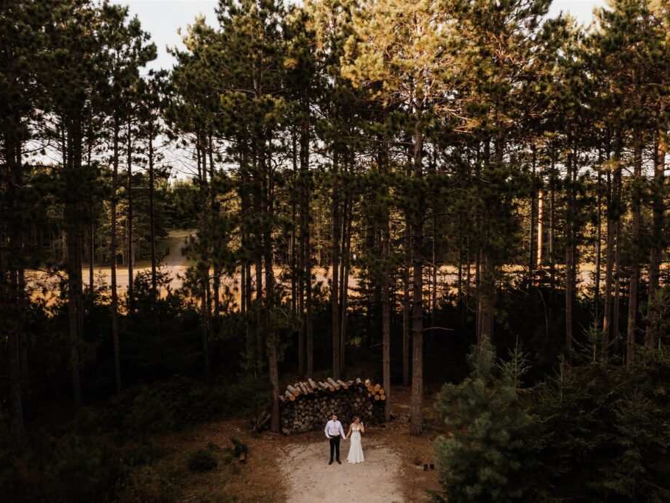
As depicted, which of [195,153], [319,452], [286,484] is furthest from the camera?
[195,153]

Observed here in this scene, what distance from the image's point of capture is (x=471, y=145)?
16056 millimetres

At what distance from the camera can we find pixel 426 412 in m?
16.0

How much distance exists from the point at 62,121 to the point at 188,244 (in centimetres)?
666

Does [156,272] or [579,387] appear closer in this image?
[579,387]

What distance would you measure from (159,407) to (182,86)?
38.0ft

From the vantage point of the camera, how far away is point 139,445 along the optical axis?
12.4 m

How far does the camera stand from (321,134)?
1302 cm

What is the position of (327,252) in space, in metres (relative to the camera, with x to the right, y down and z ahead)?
(-0.25, 0.02, 15.00)

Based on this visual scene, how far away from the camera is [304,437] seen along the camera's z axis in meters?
14.1

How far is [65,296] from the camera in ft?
41.0

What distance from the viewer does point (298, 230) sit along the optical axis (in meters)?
17.2

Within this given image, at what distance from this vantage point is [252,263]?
41.4 ft

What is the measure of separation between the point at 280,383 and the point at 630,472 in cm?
1397

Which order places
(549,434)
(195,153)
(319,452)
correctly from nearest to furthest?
(549,434)
(319,452)
(195,153)

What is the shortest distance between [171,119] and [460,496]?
1246 centimetres

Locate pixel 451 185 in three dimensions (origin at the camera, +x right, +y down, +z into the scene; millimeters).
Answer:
(3663, -2071, 12879)

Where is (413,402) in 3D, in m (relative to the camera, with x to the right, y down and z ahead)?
(2.65, 5.06, 13.87)

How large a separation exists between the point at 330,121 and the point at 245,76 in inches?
119

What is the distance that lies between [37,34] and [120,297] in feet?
39.4

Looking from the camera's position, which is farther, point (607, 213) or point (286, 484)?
point (607, 213)

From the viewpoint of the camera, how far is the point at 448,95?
42.3 ft

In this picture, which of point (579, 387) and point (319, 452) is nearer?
point (579, 387)
